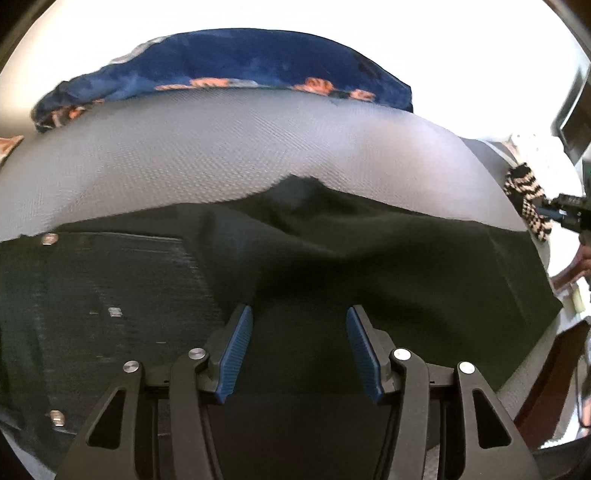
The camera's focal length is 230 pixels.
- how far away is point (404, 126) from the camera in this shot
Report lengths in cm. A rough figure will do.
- 39 cm.
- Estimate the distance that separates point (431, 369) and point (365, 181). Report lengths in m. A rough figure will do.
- 0.22 m.
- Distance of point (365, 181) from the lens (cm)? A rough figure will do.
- 25 cm.
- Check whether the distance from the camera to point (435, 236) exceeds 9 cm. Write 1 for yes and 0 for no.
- 1
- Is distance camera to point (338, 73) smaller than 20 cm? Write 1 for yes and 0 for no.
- 0
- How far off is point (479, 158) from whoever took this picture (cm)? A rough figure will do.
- 49 cm.
